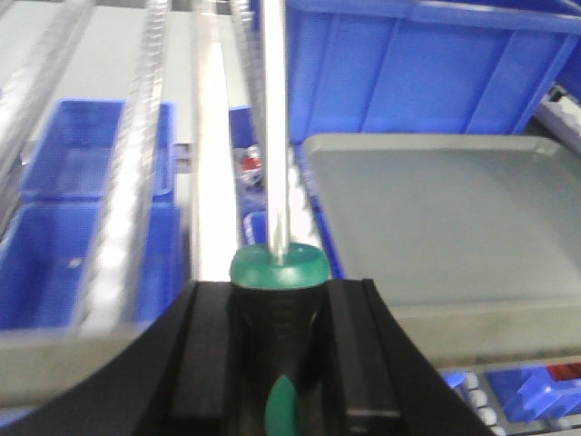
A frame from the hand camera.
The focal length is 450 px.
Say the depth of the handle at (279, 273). roughly 10.3 cm
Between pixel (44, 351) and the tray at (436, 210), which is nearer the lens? pixel (44, 351)
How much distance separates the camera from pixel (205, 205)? roughly 40.2 cm
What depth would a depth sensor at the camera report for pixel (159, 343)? roughly 8.2 cm
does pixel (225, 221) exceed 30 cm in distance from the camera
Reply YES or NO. YES
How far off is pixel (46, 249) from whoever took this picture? roughly 95.4 cm
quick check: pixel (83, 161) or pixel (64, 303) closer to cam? pixel (64, 303)
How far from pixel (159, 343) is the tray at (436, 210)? roughly 42.4 cm
